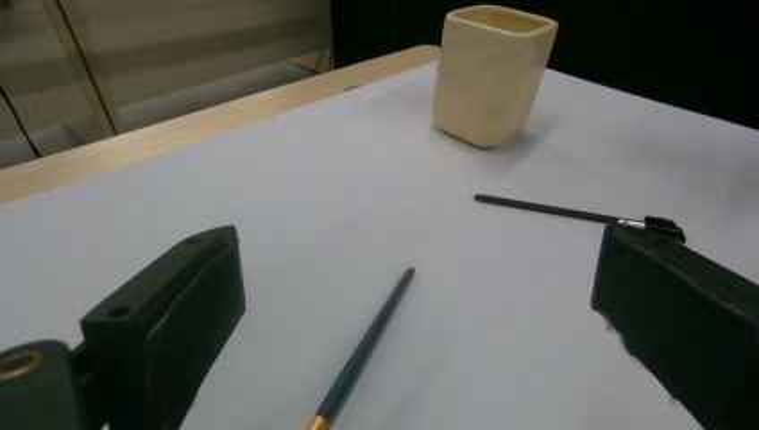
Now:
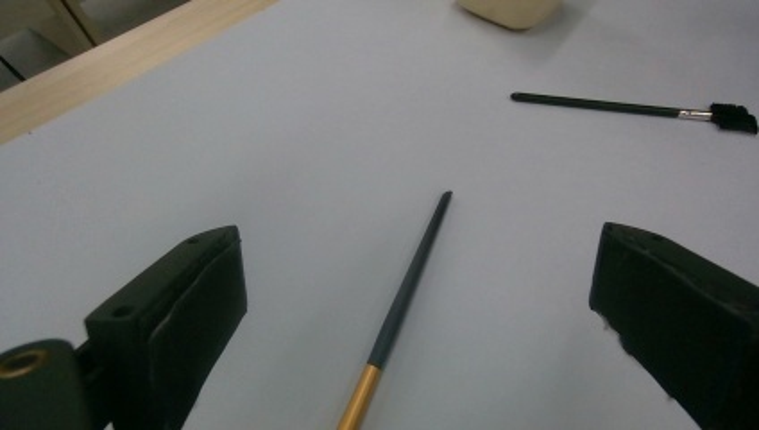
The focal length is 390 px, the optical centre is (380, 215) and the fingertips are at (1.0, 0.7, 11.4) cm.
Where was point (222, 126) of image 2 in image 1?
[217, 200]
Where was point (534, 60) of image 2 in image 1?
[496, 171]
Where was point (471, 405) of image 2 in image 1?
out of view
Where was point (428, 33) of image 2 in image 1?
[408, 144]
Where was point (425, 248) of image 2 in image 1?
[385, 313]
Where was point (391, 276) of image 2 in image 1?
[350, 337]
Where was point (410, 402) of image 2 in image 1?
out of view
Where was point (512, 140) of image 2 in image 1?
[473, 232]
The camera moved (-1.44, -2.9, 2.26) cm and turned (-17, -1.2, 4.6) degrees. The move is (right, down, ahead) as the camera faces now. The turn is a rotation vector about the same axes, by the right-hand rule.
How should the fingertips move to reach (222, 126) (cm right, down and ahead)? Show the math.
In image 1: (217, 200)
Lens distortion: small
With the camera's turn undone = (217, 200) rotated by (17, 1.2, -4.6) degrees = (213, 94)
Shift in y = 94 - 126 = -32 px
Pixels from centre = 94 - 215 = -121 px
Depth = (focal length * move down - pixels from centre * move ahead) / shift = (390 * (-2.9) - (-121) * 2.26) / (-32) = (-1131 - (-273.46)) / (-32) = -857.54 / (-32) = 26.8 cm
Right of the camera = (x - centre x) * depth / focal length = (222 - 380) * 26.8 / 390 = -10.9 cm
Down from the camera = (y - centre y) * depth / focal length = (126 - 215) * 26.8 / 390 = -6.1 cm
Offset = (right, down, depth) - fingertips = (-10.9, -6.1, 26.8) - (1.0, 0.7, 11.4) = (-11.9, -6.8, 15.4) cm
Would closing now pinch that exact spot? no
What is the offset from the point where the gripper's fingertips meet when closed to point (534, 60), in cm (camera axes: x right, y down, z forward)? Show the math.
In image 1: (496, 171)
Lens distortion: small
With the camera's turn undone = (496, 171) rotated by (17, 1.2, -4.6) degrees = (506, 34)
Shift in x = 506 - 534 = -28 px
Pixels from centre = 506 - 380 = 126 px
Depth = (focal length * move right - pixels from centre * move ahead) / shift = (390 * (-1.44) - 126 * 2.26) / (-28) = (-561.6 - 284.76) / (-28) = -846.36 / (-28) = 30.2 cm
Right of the camera ≈ 12.1 cm
Down from the camera ≈ -12.1 cm
Offset = (right, down, depth) - fingertips = (12.1, -12.1, 30.2) - (1.0, 0.7, 11.4) = (11.1, -12.8, 18.8) cm
Would closing now pinch that exact spot? no
